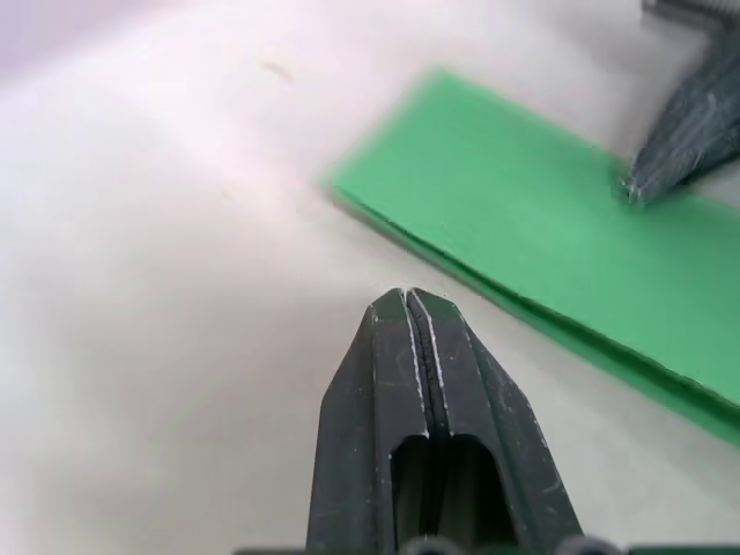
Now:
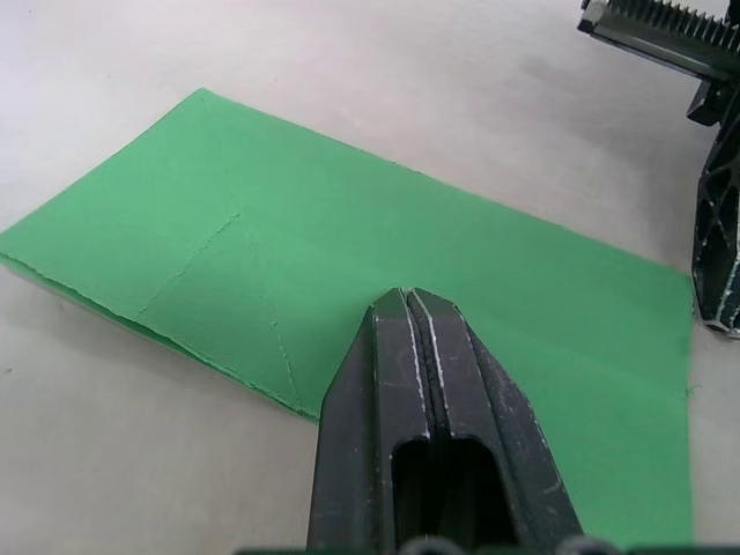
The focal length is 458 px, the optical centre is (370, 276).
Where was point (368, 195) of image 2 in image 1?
[587, 204]
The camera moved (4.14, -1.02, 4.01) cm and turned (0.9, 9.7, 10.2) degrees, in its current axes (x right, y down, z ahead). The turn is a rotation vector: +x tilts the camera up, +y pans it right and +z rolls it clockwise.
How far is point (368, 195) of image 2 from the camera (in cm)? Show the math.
In image 1: (587, 204)
Lens distortion: small
With the camera's turn undone = (587, 204) rotated by (-0.9, -9.7, -10.2) degrees = (484, 187)
Shift in x = 484 - 368 = 116 px
Pixels from centre = 484 - 370 = 114 px
Depth = (focal length * move right - pixels from centre * move ahead) / shift = (458 * 4.14 - 114 * 4.01) / 116 = (1896.12 - 457.14) / 116 = 1438.98 / 116 = 12.4 cm
